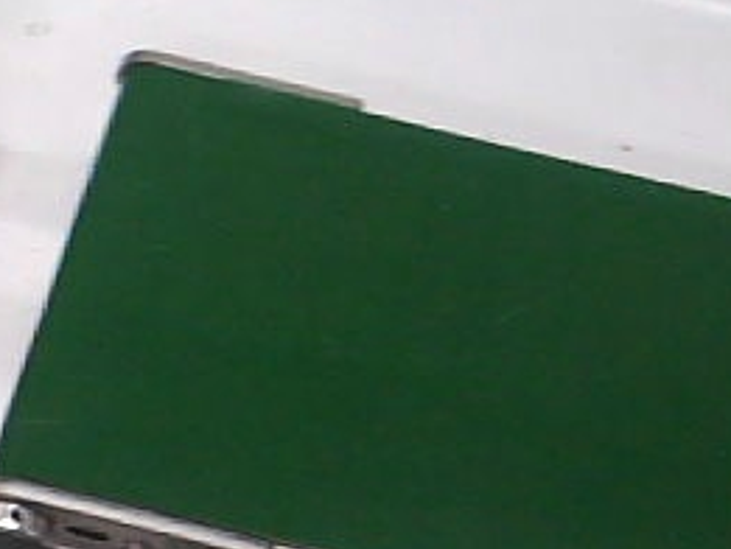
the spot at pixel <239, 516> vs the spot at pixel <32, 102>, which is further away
the spot at pixel <32, 102>
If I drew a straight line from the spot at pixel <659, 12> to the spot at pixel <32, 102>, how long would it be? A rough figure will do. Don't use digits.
two hundred sixty-four millimetres
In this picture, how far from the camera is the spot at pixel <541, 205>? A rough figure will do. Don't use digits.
four hundred thirty-six millimetres
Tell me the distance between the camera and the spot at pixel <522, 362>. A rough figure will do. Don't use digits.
four hundred five millimetres
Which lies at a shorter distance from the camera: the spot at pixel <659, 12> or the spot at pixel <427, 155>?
the spot at pixel <427, 155>
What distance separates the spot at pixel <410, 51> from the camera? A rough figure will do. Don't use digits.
five hundred fifty-one millimetres
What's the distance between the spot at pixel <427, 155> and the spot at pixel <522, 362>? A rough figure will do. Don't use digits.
seventy-six millimetres
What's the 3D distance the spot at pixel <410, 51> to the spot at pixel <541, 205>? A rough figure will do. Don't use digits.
one hundred thirty-eight millimetres
